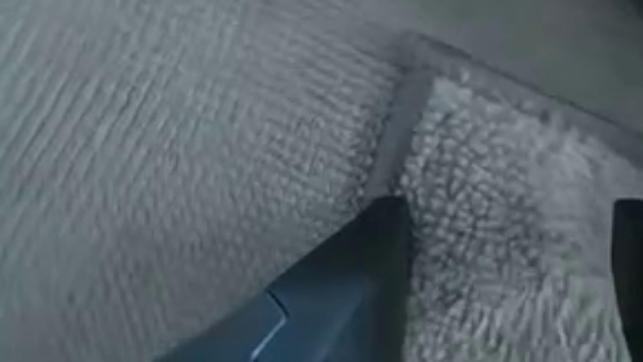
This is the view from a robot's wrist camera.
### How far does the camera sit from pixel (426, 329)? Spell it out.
Eleven centimetres.

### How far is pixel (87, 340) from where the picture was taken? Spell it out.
Eleven centimetres.

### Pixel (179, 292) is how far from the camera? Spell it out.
Eleven centimetres.

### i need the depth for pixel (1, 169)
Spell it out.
Eleven centimetres.

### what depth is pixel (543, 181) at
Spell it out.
Eleven centimetres.

